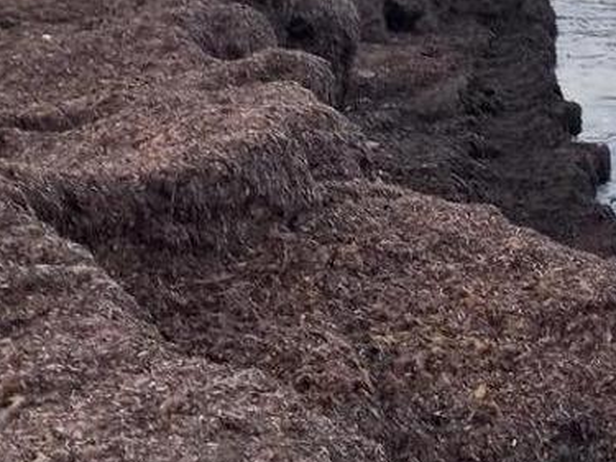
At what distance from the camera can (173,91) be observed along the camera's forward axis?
7.01 meters

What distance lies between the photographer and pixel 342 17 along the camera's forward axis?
10435mm

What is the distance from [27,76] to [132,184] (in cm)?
339

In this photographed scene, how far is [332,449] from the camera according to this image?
12.7 ft

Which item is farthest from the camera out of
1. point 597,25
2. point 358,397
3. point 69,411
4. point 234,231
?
point 597,25

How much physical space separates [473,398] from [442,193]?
2808 millimetres

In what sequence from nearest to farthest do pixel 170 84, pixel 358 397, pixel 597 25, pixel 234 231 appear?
pixel 358 397
pixel 234 231
pixel 170 84
pixel 597 25

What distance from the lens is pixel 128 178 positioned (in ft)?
17.1

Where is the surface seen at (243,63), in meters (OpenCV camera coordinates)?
(-0.32, -0.85, 7.60)

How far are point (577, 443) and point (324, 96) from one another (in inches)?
146

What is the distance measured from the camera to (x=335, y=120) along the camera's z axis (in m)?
6.19

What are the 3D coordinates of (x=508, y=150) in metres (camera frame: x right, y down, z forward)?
(1.35, -0.54, 9.96)

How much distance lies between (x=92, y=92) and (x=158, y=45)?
107 cm

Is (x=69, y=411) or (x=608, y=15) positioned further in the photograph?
(x=608, y=15)

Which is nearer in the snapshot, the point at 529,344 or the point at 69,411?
the point at 69,411

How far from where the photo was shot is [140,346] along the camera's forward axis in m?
4.18

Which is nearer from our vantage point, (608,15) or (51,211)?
(51,211)

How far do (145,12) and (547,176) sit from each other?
2.82m

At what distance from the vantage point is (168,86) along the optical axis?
7241 millimetres

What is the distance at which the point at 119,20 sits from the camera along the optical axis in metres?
9.71

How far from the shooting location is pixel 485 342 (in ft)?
16.0

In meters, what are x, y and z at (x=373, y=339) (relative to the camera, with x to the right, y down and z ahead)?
(0.22, 0.35, 4.86)

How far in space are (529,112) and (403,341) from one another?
6.65 m
